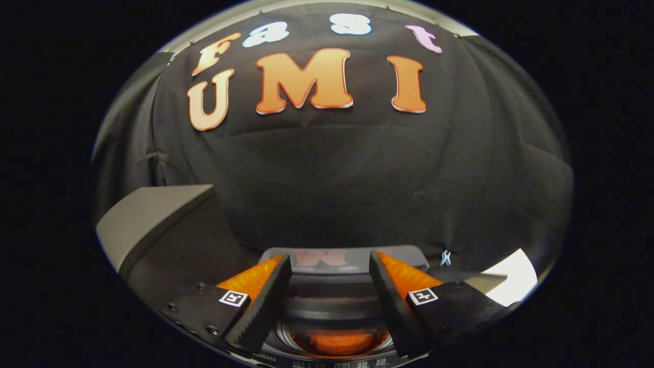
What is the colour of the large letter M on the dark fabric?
The large letter M is orange.
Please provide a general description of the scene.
A wide-angle view shows a dark fabric backdrop bearing decorative letters that spell "Fast UMI". Two gripper jaws with orange parts and square black-and-white markers extend into the lower part of the view. A grey, angular object is visible on the left.
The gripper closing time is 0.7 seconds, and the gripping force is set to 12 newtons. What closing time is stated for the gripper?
0.7 seconds
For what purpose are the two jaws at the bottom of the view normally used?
Grasping and holding objects
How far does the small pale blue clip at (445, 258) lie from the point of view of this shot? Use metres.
0.943
